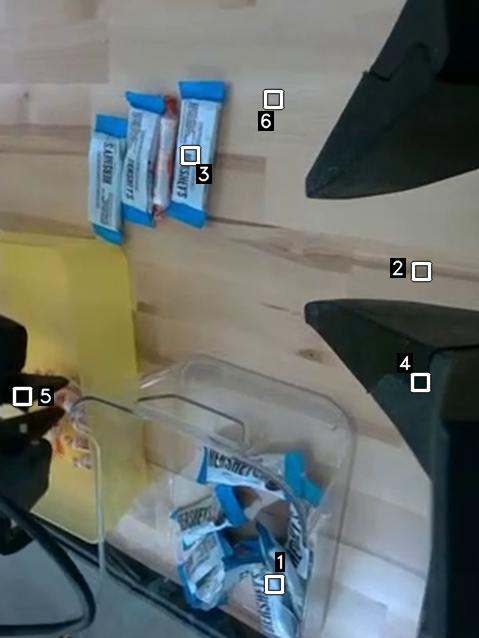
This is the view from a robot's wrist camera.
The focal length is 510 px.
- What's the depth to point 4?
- 2.4 in
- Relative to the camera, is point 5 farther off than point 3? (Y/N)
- Y
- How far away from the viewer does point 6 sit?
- 12.1 in
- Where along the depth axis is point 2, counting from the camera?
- 11.5 in
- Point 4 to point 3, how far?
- 12.0 in
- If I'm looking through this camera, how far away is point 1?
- 15.9 in
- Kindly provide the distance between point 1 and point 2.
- 10.7 in
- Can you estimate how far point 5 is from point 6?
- 11.3 in
